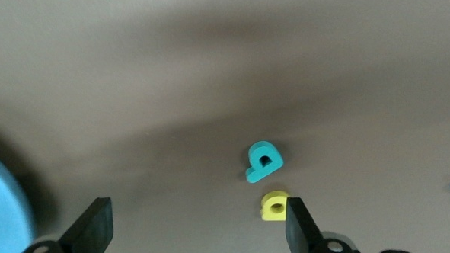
Is the blue plate located at [4, 224] still farther away than 8.2cm along the line the tool tip is pointing?
=> no
what sideways move puts the gripper in line with the blue plate located at [4, 224]? Roughly is fine.
=> Should be 16cm to the left.
